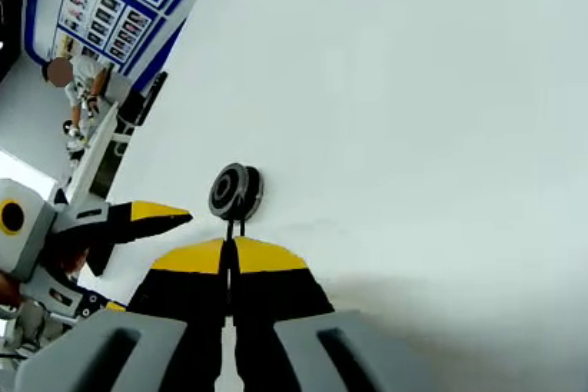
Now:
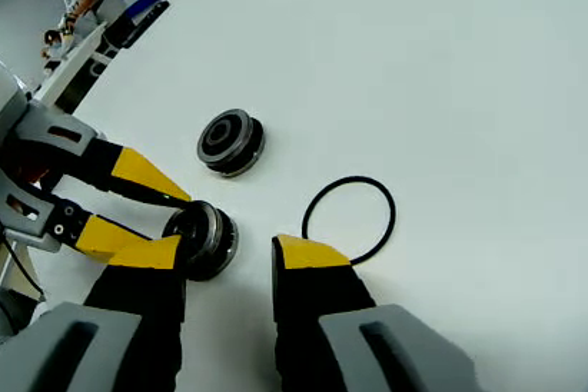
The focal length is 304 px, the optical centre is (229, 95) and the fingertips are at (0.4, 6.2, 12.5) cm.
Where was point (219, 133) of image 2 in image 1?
[223, 188]
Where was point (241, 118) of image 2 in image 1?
[237, 170]
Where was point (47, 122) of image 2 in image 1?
[74, 213]
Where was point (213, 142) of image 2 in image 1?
[220, 197]
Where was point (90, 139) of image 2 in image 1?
[108, 208]
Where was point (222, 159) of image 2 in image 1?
[229, 209]
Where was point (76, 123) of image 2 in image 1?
[98, 203]
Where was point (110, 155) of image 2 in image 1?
[126, 211]
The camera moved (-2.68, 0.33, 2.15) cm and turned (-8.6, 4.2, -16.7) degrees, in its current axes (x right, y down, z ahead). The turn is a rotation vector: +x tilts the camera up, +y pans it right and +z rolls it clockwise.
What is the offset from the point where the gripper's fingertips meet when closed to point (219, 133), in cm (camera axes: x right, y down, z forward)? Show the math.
Same point in image 1: (223, 188)
Lens distortion: small
Without the rotation = (223, 188) rotated by (8.6, -4.2, 16.7) degrees = (182, 132)
Shift in x = 182 - 219 = -37 px
Pixels from centre = 182 - 229 = -47 px
Depth = (focal length × move right - pixels from centre × move ahead) / shift = (304 × (-2.68) - (-47) × 2.15) / (-37) = (-814.72 - (-101.05)) / (-37) = -713.67 / (-37) = 19.3 cm
Right of the camera = (x - centre x) × depth / focal length = (219 - 229) × 19.3 / 304 = -0.6 cm
Down from the camera = (y - centre y) × depth / focal length = (133 - 95) × 19.3 / 304 = 2.4 cm
Offset = (right, down, depth) - fingertips = (-0.6, 2.4, 19.3) - (0.4, 6.2, 12.5) = (-1.0, -3.8, 6.8) cm
Between the fingers? no
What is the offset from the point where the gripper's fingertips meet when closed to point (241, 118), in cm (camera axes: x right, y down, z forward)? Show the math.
Same point in image 1: (237, 170)
Lens distortion: small
Without the rotation = (237, 170) rotated by (8.6, -4.2, 16.7) degrees = (200, 120)
Shift in x = 200 - 241 = -41 px
Pixels from centre = 200 - 229 = -29 px
Depth = (focal length × move right - pixels from centre × move ahead) / shift = (304 × (-2.68) - (-29) × 2.15) / (-41) = (-814.72 - (-62.35)) / (-41) = -752.37 / (-41) = 18.4 cm
Right of the camera = (x - centre x) × depth / focal length = (241 - 229) × 18.4 / 304 = 0.7 cm
Down from the camera = (y - centre y) × depth / focal length = (118 - 95) × 18.4 / 304 = 1.4 cm
Offset = (right, down, depth) - fingertips = (0.7, 1.4, 18.4) - (0.4, 6.2, 12.5) = (0.3, -4.8, 5.9) cm
Between the fingers? no
